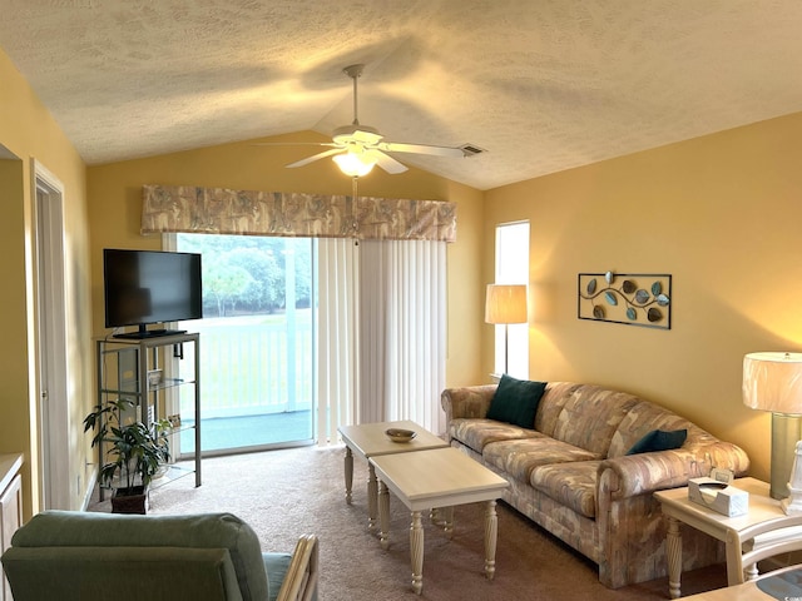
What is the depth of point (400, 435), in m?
3.727
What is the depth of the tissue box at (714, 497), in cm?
262.4
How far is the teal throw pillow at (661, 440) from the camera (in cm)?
315.4
